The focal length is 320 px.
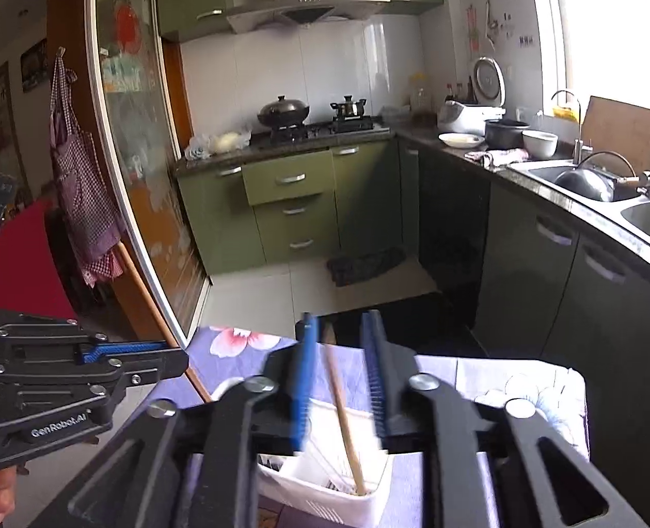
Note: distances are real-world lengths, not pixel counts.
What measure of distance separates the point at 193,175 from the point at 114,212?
0.60 m

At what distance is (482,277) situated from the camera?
3.590ft

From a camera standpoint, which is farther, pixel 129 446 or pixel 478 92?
pixel 478 92

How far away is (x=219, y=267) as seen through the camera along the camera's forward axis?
6.423ft

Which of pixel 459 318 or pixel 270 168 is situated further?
pixel 270 168

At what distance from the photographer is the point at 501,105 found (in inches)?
48.38

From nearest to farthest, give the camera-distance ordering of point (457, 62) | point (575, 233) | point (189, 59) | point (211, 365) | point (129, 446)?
point (129, 446) → point (211, 365) → point (575, 233) → point (457, 62) → point (189, 59)

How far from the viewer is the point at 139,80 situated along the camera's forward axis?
3.936 ft

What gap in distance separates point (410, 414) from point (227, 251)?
6.324 feet

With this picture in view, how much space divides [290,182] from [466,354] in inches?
47.06

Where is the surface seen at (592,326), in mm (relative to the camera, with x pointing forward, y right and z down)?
(547, 631, 160)

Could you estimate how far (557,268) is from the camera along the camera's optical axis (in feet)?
2.18

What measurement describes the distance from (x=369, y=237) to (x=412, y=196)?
40.7cm

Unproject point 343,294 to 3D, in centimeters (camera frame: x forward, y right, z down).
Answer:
(177.2, 10.3, 17.3)

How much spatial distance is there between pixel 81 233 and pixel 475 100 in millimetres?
2055

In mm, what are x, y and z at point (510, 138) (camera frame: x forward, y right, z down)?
(1025, 727, -485)

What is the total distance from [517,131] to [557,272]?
0.65 metres

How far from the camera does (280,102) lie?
1685 millimetres

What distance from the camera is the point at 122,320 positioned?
1.77m

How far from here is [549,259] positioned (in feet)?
2.28

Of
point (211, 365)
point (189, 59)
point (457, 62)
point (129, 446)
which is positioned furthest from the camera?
point (189, 59)

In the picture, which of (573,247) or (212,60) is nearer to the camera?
(573,247)

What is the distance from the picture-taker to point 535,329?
31.28 inches
